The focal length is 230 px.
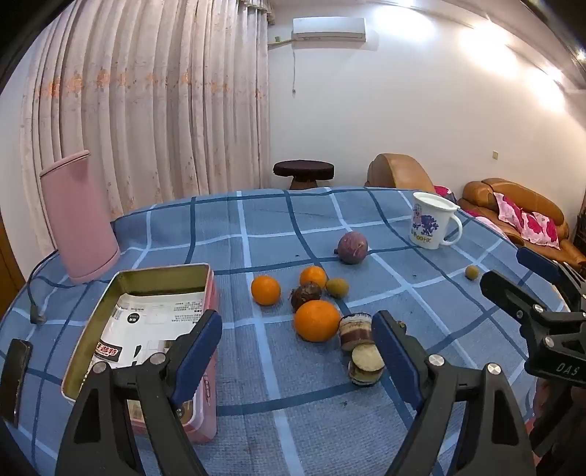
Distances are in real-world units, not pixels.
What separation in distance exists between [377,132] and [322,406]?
267.1 cm

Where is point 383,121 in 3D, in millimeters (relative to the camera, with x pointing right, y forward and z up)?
(997, 2088, 1483)

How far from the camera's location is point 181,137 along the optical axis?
1.157 metres

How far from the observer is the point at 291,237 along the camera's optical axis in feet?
1.414

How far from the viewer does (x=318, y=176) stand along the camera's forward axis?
2.089 meters

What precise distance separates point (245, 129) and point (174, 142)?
98.4 cm

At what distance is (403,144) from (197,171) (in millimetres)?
2176

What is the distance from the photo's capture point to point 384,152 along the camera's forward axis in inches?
89.72

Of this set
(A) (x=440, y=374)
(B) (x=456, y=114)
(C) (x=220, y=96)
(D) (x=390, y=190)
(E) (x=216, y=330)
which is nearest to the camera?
(A) (x=440, y=374)

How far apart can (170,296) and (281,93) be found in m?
2.678

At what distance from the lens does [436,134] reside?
1.964 m

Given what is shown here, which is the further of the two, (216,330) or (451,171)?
(451,171)

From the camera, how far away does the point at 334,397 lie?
0.169 m

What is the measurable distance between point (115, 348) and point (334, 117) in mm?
2693

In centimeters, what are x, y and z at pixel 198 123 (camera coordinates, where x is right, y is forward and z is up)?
(-66.4, 126.6, 88.5)

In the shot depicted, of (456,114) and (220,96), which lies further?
(456,114)

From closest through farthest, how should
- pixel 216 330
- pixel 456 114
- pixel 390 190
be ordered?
pixel 216 330 < pixel 390 190 < pixel 456 114

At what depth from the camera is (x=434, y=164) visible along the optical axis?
2148 mm

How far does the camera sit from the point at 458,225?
349 millimetres

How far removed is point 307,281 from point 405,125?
8.561ft

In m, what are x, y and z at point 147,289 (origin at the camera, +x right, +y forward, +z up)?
(-0.209, 0.267, -0.053)

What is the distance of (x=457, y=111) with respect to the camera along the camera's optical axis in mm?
1712
